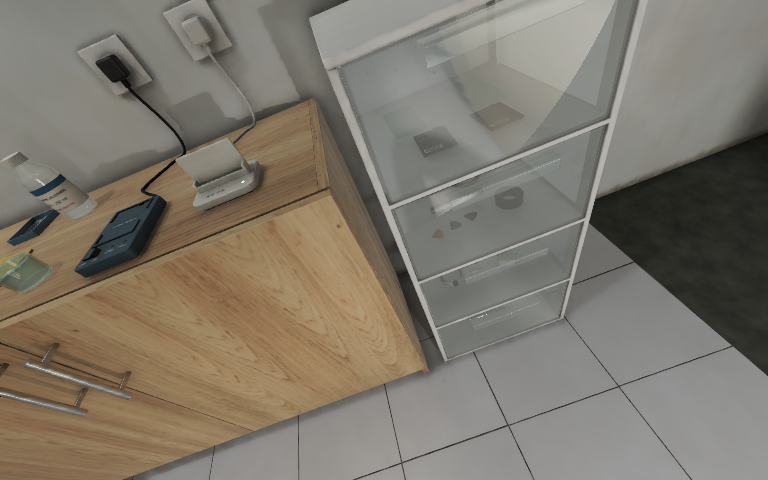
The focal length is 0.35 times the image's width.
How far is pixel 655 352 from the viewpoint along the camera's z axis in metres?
0.784

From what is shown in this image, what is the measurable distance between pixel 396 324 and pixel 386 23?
0.541 meters

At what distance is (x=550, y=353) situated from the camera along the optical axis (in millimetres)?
857

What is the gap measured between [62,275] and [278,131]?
0.434 meters

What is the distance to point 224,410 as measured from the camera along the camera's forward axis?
74.7 cm

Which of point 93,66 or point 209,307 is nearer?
point 209,307

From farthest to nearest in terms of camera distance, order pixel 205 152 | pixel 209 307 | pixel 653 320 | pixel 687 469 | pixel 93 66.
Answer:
pixel 653 320 → pixel 687 469 → pixel 93 66 → pixel 209 307 → pixel 205 152

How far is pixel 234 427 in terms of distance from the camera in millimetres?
829

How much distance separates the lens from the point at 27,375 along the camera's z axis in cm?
50.0

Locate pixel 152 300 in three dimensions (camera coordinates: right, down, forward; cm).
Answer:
(-35.5, 9.3, 45.2)

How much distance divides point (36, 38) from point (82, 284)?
48.0 centimetres

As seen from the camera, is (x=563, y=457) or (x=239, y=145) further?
(x=563, y=457)

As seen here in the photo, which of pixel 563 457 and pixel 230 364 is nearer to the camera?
pixel 230 364

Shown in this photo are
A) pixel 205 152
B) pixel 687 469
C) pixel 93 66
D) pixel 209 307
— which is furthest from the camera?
pixel 687 469

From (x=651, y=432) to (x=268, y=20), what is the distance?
1234 mm

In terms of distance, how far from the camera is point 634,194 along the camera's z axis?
3.716 ft

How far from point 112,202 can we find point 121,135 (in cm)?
16.0

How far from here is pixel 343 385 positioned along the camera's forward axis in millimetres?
806

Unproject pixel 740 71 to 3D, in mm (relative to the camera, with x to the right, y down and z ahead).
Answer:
(1116, -528, 923)

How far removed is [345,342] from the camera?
65.9cm

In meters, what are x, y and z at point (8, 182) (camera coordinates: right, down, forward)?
(-0.862, -0.132, 0.677)

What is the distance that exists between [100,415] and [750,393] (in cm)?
145.6

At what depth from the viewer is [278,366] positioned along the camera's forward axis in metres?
0.663
